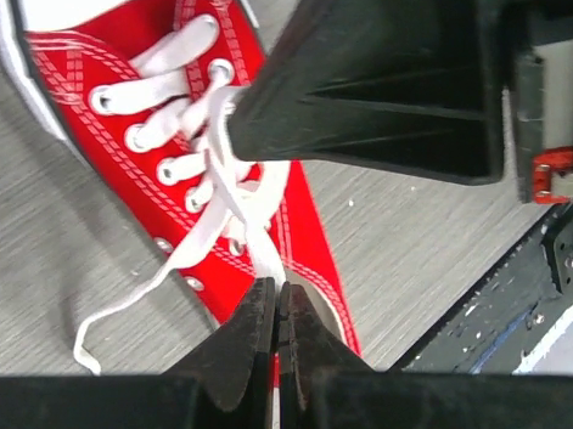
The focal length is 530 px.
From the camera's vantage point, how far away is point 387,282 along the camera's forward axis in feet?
1.107

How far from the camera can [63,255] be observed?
22.1cm

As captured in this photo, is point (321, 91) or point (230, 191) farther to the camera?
point (230, 191)

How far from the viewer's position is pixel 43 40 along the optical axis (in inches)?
6.33

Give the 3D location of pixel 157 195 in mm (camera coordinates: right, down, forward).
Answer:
(-46, -7, 186)

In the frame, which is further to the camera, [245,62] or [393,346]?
[393,346]

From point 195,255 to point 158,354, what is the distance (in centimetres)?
8.5

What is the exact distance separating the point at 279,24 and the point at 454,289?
23.0cm

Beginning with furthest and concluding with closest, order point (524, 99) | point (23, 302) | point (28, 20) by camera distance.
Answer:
point (23, 302) → point (28, 20) → point (524, 99)

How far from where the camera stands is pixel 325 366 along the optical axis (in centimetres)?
8.4

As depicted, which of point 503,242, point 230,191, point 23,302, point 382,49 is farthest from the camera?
point 503,242

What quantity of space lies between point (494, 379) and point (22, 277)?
217 mm

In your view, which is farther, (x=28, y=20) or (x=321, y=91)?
(x=28, y=20)

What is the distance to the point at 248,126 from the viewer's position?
151 millimetres

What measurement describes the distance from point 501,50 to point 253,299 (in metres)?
0.074

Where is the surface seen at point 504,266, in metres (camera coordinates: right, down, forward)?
(0.169, 0.040, 0.406)

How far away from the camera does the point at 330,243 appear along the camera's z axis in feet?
0.993

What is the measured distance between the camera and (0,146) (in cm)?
19.8

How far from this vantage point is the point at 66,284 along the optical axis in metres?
0.224

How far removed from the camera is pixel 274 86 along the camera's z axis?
136 mm

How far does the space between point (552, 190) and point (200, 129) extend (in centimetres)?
12.5

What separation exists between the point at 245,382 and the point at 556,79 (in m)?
0.074

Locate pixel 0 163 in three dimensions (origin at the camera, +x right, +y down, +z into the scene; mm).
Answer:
(-109, -20, 199)
